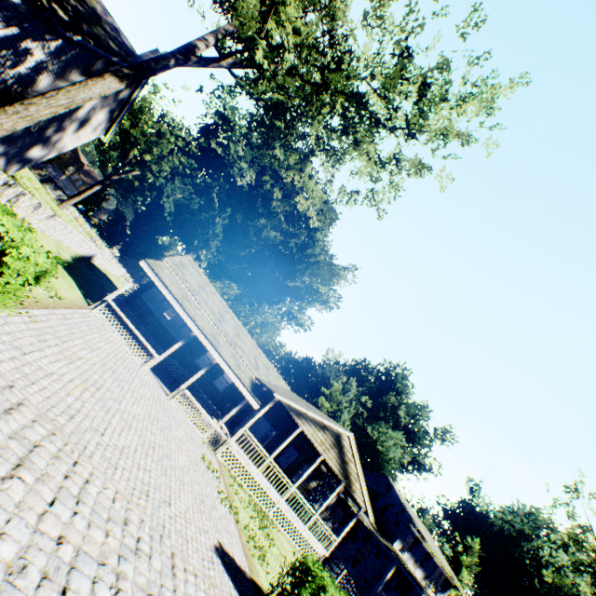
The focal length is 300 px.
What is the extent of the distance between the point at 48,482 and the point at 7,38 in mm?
19692

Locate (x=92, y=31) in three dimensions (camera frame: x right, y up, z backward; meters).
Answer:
(-11.30, 14.69, -16.41)

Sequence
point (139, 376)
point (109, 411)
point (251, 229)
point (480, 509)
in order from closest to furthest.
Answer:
1. point (109, 411)
2. point (139, 376)
3. point (251, 229)
4. point (480, 509)

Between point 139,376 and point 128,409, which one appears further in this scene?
point 139,376

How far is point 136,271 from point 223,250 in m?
32.7

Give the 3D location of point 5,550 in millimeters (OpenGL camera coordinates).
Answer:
(-3256, -2810, -3312)

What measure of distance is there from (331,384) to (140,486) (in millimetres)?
46626

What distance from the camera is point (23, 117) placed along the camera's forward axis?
343 inches

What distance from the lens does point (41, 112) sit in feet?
29.2

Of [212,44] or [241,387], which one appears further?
[241,387]

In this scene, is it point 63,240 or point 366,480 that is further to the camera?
point 366,480

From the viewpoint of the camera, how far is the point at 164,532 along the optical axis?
650 centimetres

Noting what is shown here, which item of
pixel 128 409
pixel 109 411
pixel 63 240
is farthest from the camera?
pixel 63 240

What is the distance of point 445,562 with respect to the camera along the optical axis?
3328cm

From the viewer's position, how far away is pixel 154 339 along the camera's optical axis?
1892cm

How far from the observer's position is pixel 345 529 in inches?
760

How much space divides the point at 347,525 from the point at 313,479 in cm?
500

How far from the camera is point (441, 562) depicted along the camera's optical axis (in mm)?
30453

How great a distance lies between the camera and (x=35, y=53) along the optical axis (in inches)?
589

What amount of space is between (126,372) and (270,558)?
9.54 meters

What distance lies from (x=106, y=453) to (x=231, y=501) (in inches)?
308

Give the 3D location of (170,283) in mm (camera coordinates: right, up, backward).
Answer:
(-7212, 819, -16906)

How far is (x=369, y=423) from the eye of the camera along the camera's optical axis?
5281cm
